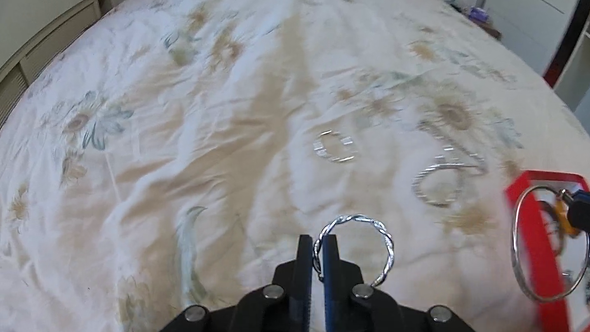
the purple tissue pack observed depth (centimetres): 124.7
